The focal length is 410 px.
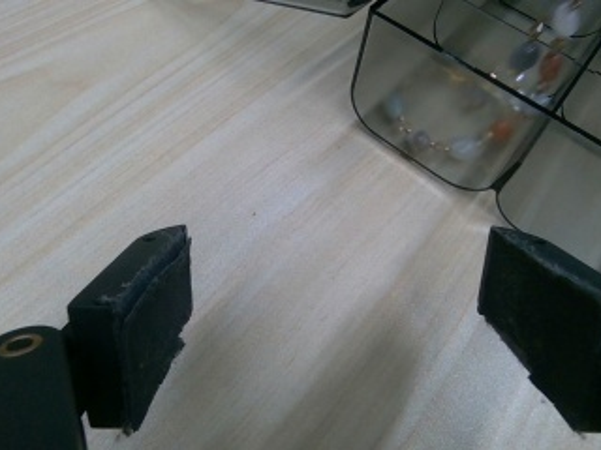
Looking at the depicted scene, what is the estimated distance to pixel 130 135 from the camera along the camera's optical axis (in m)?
0.145

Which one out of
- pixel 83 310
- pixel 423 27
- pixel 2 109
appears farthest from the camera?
pixel 423 27

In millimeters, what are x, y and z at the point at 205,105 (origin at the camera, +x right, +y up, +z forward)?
(-36, 45, 155)

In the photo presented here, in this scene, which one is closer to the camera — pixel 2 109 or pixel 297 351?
pixel 297 351

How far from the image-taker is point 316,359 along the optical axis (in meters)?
0.115

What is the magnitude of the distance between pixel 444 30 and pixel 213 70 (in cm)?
11.0

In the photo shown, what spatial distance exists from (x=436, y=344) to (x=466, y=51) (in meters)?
0.136

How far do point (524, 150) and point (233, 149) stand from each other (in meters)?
0.094

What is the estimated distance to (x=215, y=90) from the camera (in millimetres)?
159

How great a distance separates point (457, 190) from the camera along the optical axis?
0.484ft

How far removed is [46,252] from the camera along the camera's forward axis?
12.2 cm

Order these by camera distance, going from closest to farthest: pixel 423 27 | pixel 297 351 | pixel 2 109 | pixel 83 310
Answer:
pixel 83 310 → pixel 297 351 → pixel 2 109 → pixel 423 27

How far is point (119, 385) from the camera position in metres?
0.063

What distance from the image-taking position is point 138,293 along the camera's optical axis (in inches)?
2.63

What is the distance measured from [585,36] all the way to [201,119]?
190 mm

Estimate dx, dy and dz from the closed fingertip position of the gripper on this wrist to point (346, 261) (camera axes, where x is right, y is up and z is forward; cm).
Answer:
(0.5, -0.4, 1.7)

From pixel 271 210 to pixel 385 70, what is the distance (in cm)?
5.9

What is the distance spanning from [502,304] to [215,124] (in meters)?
0.113

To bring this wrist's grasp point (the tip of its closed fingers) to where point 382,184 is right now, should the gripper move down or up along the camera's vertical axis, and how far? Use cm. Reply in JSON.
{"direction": "up", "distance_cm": 2.2}

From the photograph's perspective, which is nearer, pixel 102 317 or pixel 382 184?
pixel 102 317

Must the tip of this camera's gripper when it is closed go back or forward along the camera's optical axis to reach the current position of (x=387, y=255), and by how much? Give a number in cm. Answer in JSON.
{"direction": "forward", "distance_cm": 1.9}

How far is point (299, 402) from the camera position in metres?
0.109

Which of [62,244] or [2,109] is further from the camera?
[2,109]

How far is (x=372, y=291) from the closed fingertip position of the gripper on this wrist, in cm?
2.2

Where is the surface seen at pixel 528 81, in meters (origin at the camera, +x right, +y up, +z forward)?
(0.101, 0.063, 0.179)

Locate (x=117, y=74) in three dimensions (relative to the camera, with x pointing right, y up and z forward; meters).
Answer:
(-0.071, 0.059, 0.158)

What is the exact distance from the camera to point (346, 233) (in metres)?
0.135
